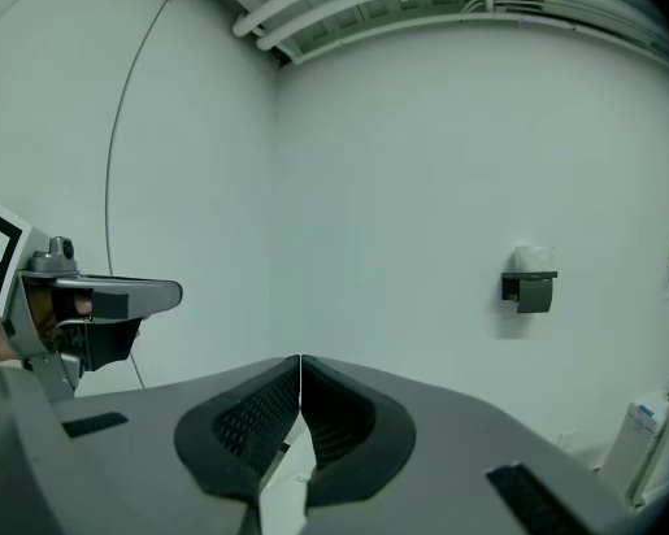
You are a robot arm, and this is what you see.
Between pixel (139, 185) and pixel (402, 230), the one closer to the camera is pixel (139, 185).
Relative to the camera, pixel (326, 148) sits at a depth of 36.1in.
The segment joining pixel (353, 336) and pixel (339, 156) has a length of 33.7in.
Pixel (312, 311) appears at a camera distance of 36.7in.
